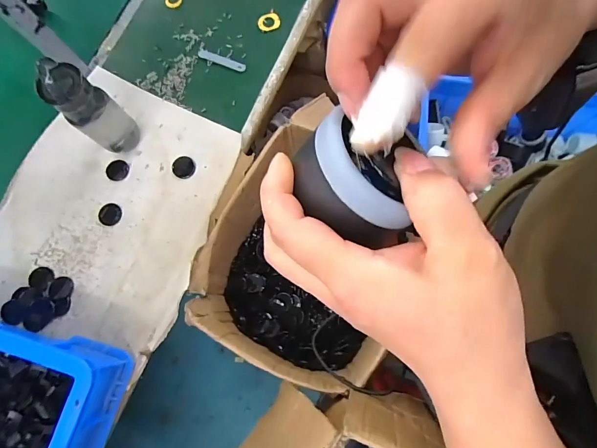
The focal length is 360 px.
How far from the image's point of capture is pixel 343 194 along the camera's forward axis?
5.34 inches

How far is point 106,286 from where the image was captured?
560 millimetres

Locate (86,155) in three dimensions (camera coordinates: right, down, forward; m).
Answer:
(-0.357, -0.116, 0.602)

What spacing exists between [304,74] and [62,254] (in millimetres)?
886

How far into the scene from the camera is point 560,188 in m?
0.21

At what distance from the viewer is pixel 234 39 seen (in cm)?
65.5

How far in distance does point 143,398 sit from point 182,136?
39.34 inches

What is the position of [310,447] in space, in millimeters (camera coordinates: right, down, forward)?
(14, 263, 420)

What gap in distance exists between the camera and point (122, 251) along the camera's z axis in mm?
575

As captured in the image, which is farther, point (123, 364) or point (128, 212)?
point (128, 212)

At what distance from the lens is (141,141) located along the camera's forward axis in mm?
617

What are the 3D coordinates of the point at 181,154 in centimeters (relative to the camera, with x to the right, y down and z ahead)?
(-19.8, -11.8, 60.5)

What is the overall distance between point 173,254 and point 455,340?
51.3 cm

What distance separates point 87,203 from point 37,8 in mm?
441

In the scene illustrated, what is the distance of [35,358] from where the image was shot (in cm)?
43.2

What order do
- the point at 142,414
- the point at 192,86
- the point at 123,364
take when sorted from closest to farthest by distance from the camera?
the point at 123,364, the point at 192,86, the point at 142,414

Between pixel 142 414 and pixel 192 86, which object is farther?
pixel 142 414

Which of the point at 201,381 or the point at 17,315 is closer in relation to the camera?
the point at 17,315

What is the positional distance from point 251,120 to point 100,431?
527 millimetres

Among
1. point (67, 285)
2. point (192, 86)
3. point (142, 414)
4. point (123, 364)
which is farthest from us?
point (142, 414)

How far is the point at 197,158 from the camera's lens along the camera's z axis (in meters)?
0.60

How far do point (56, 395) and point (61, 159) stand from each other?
0.37m

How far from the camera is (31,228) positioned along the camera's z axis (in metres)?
0.59
